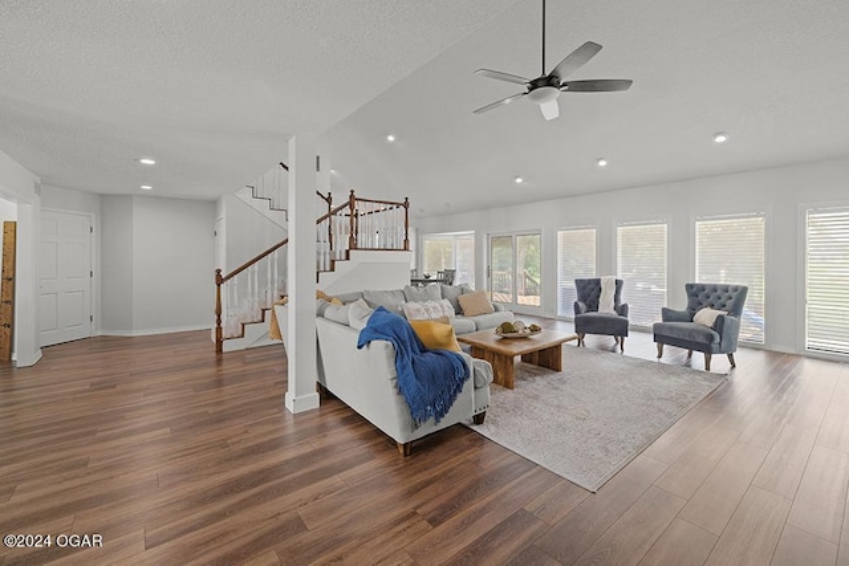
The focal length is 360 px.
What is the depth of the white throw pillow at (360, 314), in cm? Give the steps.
Edge pixels: (360, 298), (360, 330)
Real size ≈ 27.9 cm
Size in pixels = 330 - 298 = 32 px
Distance from the camera = focal length × real size / size in pixels = 360 × 27.9 / 32 = 313.9 cm
